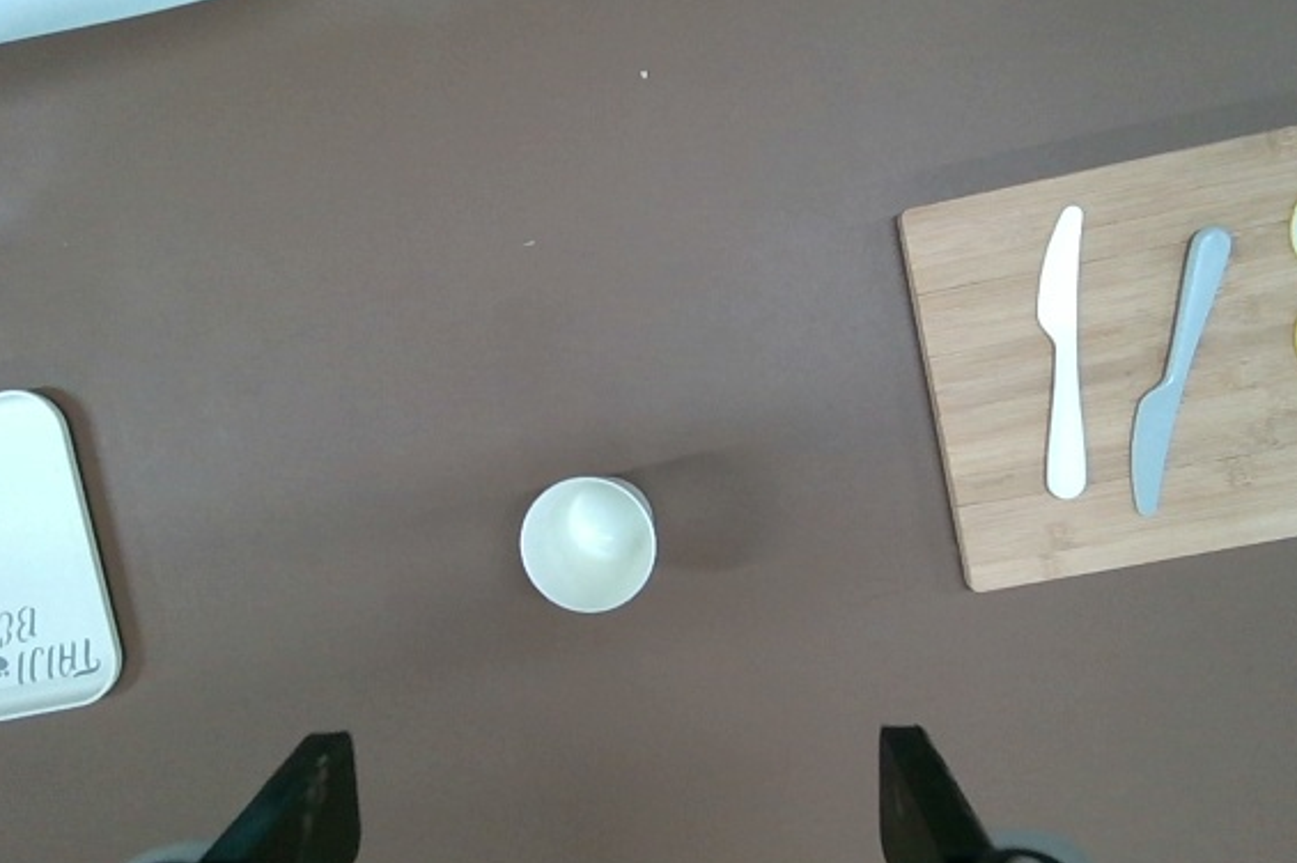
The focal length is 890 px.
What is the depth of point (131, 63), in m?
0.584
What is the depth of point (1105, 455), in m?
0.531
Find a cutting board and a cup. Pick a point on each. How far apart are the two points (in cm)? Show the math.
Cutting board: at (1279, 453), depth ~ 52.3 cm
Cup: at (591, 526), depth ~ 55.2 cm
Difference in the image plane ~ 41.4 cm
Depth difference = 55.2 - 52.3 = 2.9 cm
Total distance = sqrt(difference in the image plane**2 + depth difference**2) = sqrt(41.4**2 + 2.9**2) = 41.5 cm
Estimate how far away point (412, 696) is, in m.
0.596
